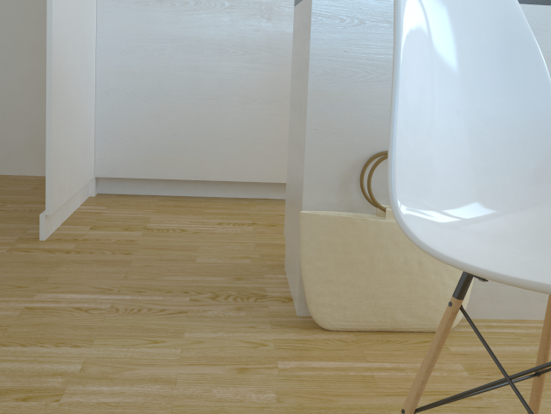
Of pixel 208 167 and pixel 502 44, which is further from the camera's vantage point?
pixel 208 167

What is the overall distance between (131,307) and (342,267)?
63cm

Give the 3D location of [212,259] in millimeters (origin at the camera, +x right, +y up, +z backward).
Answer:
(-228, -188, -2823)

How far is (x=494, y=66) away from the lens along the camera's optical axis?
128 centimetres

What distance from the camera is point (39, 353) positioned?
1.90 metres

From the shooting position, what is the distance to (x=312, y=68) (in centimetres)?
211

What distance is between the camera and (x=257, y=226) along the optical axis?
341 centimetres

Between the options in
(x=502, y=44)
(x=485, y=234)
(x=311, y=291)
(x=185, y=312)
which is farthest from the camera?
(x=185, y=312)

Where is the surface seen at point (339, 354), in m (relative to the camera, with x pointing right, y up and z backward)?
(0.16, -0.37, -1.96)

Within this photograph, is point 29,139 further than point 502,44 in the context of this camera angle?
Yes

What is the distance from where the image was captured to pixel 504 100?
1280mm

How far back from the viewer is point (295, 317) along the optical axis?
2229 mm

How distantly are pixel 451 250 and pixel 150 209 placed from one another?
2736 mm

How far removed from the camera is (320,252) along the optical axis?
208 cm

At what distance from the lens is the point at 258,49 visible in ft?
12.6

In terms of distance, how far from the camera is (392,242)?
6.76ft

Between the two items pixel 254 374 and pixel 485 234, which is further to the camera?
pixel 254 374

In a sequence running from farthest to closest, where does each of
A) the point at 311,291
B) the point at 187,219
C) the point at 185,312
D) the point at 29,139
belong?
the point at 29,139 → the point at 187,219 → the point at 185,312 → the point at 311,291

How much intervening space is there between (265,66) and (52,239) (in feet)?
4.71

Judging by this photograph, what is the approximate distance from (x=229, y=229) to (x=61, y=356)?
1489mm

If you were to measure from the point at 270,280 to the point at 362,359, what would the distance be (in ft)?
2.30

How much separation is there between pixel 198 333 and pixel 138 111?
2.03 m

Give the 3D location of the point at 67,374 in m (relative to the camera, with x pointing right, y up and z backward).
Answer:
(-0.47, -0.37, -1.79)
